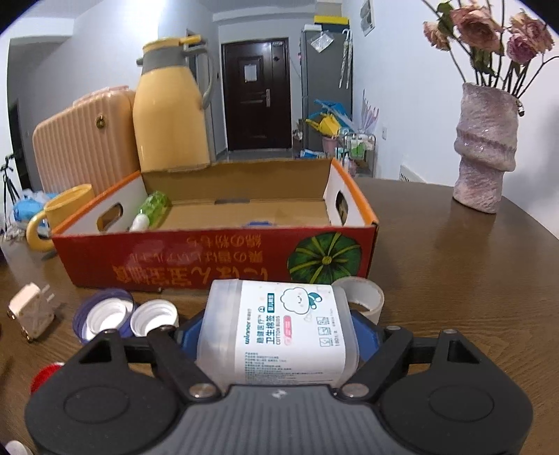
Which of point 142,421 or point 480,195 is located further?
point 480,195

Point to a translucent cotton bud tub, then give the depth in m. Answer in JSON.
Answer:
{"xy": [280, 333], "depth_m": 0.117}

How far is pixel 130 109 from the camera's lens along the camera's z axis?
381 mm

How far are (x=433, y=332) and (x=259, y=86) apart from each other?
15.299 feet

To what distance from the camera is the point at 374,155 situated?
180.9 cm

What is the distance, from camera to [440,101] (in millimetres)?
790

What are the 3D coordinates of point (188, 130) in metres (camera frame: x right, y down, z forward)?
(-0.162, -0.215, 0.403)

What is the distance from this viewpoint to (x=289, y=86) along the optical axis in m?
3.77

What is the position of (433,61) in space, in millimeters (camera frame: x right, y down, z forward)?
(659, -825, 743)

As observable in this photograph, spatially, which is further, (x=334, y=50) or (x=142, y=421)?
(x=334, y=50)

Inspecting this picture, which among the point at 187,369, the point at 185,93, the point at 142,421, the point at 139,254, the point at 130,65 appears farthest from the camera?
the point at 130,65

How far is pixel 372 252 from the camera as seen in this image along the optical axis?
0.644 ft

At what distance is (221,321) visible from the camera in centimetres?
11.9

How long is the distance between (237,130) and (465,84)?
448.4 centimetres

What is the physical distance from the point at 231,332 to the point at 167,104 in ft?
1.37

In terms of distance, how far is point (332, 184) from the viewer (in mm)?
357

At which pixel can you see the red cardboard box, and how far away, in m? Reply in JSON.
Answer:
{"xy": [217, 259], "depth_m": 0.202}

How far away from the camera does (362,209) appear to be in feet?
0.71

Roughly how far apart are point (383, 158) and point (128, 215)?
5.538 ft
